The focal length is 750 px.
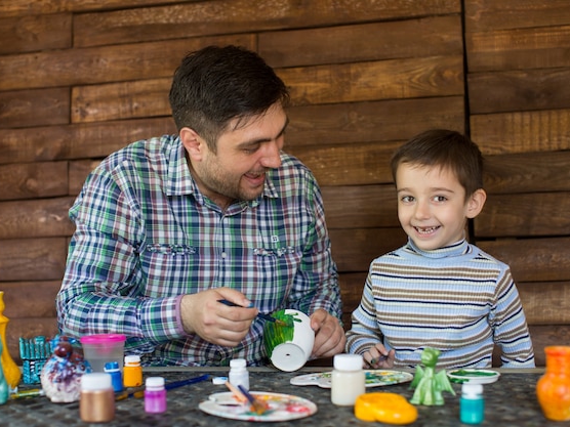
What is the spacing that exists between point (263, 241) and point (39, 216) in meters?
1.07

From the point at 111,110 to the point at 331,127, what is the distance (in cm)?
84

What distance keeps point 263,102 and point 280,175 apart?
0.32m

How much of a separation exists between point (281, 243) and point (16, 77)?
1.37 meters

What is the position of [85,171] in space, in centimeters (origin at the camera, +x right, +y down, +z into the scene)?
(-75, -16, 283)

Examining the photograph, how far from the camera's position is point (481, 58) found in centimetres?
258

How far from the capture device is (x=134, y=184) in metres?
2.10

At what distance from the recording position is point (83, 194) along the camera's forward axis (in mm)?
2096

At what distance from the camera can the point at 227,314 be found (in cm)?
162

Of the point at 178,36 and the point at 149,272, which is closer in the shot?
the point at 149,272

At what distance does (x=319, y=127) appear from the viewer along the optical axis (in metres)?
2.69

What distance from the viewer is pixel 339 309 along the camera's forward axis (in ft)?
7.42

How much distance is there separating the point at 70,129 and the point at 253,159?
1058 millimetres

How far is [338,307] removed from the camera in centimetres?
226

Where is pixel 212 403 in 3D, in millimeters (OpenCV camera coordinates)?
(-120, 316, 1245)

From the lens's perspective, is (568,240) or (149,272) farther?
(568,240)

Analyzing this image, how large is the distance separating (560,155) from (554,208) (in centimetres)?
18

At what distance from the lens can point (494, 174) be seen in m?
2.54

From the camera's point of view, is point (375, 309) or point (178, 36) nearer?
point (375, 309)

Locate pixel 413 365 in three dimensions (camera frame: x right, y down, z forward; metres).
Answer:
(0.33, 0.39, 1.91)

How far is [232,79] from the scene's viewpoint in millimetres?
2060
